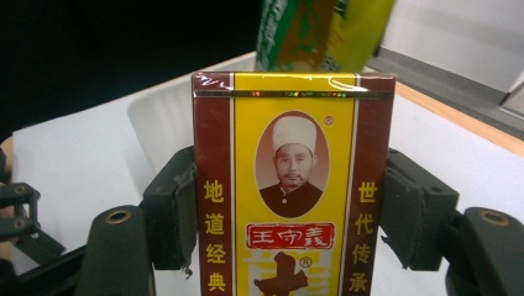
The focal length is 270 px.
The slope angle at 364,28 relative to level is 77°.
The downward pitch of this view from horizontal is 45°.
